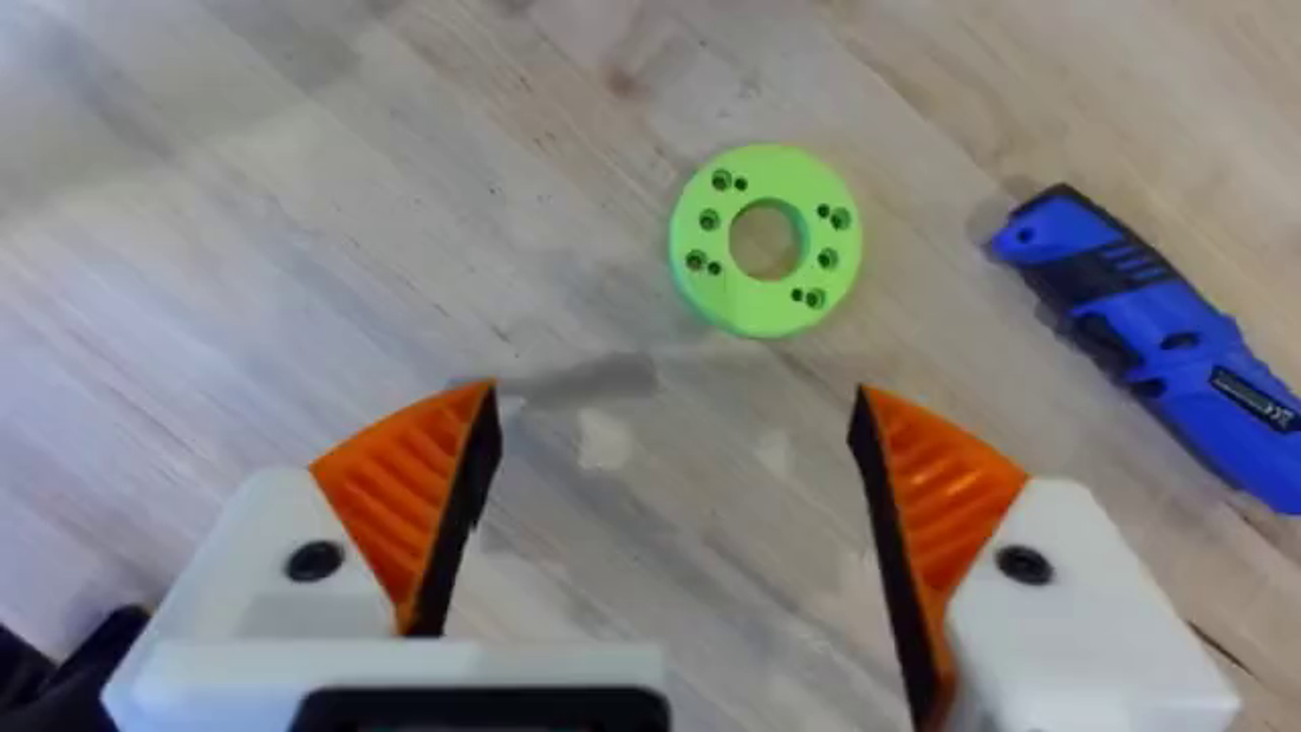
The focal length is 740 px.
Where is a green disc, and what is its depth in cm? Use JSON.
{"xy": [767, 240], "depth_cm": 35.2}
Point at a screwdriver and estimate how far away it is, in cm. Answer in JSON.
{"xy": [1149, 334], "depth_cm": 33.2}
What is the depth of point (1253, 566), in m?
0.375
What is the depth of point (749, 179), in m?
0.335
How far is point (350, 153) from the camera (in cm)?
34.3
